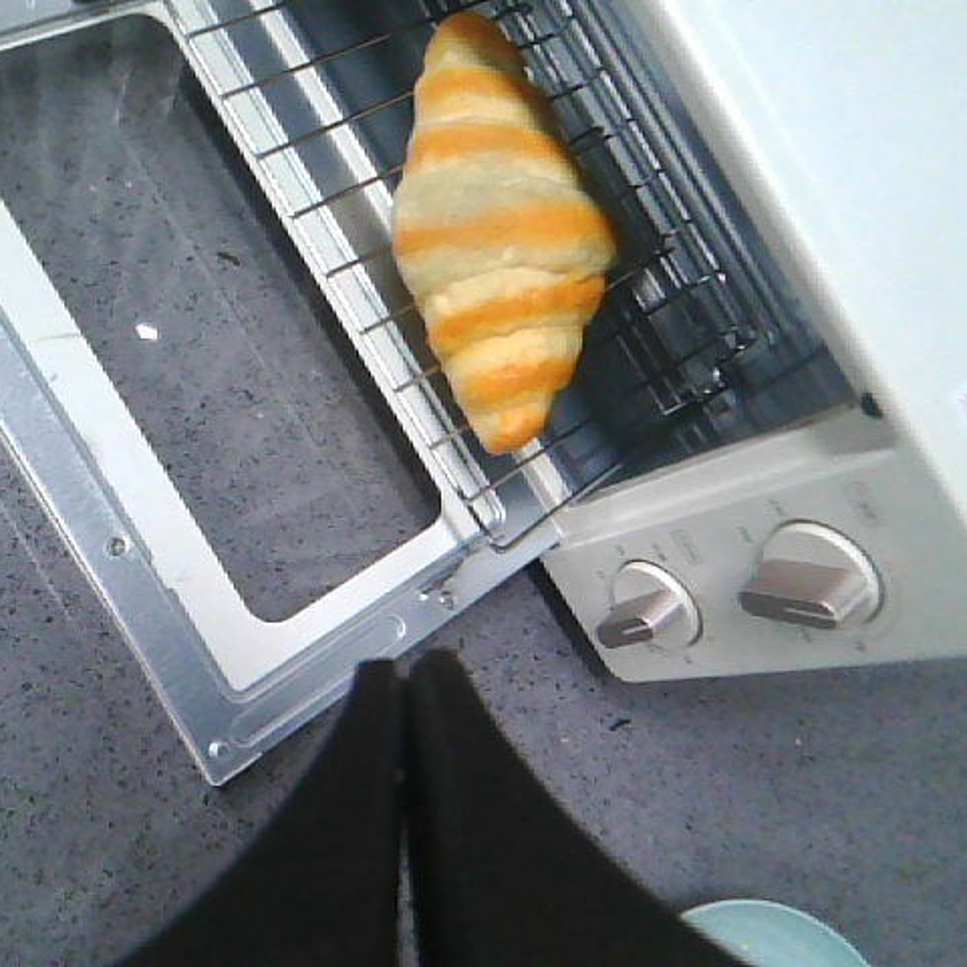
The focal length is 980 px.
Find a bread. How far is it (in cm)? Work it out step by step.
Position in the image: (500, 236)
Endpoints: (419, 84), (568, 381)
Apparent size = √((568 − 419)² + (381 − 84)²) = 332 px
Real size ≈ 11.4 cm
Depth = focal length × real size / apparent size = 980 × 11.4 / 332 = 33.7 cm
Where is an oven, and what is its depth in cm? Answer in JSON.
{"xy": [786, 468], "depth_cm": 28.7}
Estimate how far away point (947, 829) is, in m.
0.49
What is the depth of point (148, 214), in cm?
38.3
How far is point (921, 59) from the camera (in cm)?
28.1
